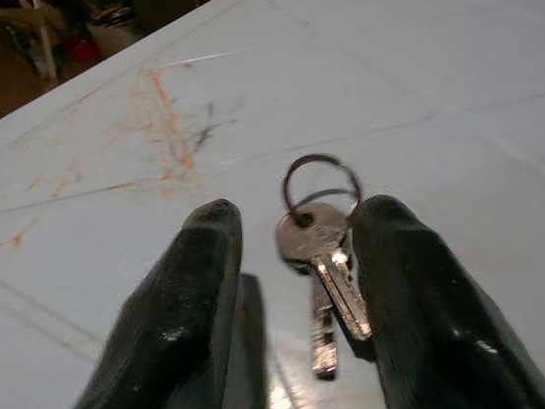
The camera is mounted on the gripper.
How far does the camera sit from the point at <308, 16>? Along the camera's viewing axis, the point at <308, 16> is 269 millimeters out.
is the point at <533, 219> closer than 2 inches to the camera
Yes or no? no
